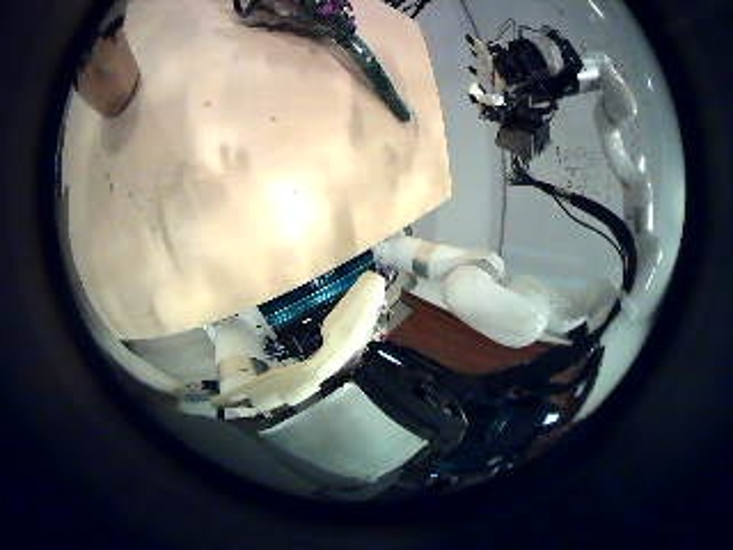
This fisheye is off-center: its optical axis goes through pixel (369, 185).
The surface at [330, 46] and the surface at [385, 211]: distance? Roughly is fine. Answer in a sentence. -> Taking depth into account, the surface at [330, 46] and the surface at [385, 211] are 0.42 m apart.
The surface at [385, 30] and the surface at [440, 321]: distance? Roughly is fine. Answer in a sentence. -> Taking depth into account, the surface at [385, 30] and the surface at [440, 321] are 1.94 m apart.
The surface at [271, 42] and the surface at [413, 289]: distance? Roughly is fine. Answer in a sentence. -> Taking depth into account, the surface at [271, 42] and the surface at [413, 289] are 2.00 m apart.
Please tell me the depth of the surface at [413, 289] as seen from the camera. Roughly is fine. Answer in a sentence. -> In camera coordinates, the surface at [413, 289] has a depth of 1.57 m.
Find out if the surface at [330, 46] is farther than 0.8 m from the camera
Write 1 for yes and 0 for no. -> 0
How far back from the lens is the surface at [440, 321]? Roughly is fine. Answer in a sentence. -> The distance between the camera and the surface at [440, 321] comes out to 1.20 m.
